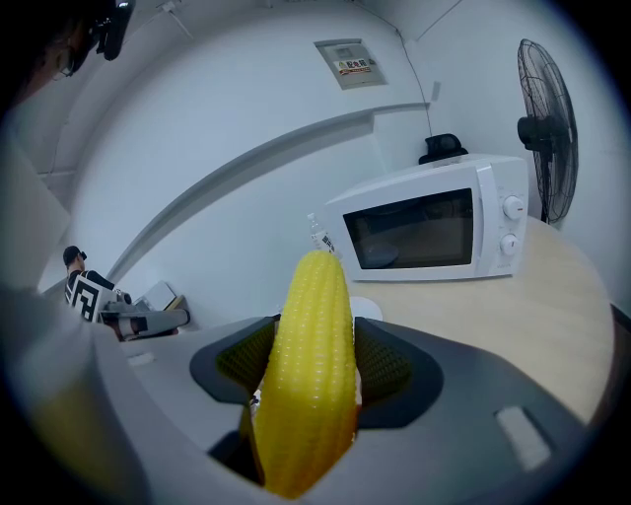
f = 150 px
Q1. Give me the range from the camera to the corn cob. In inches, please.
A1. about 2.4 in

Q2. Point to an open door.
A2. open door not found

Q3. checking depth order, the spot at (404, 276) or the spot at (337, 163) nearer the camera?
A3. the spot at (404, 276)

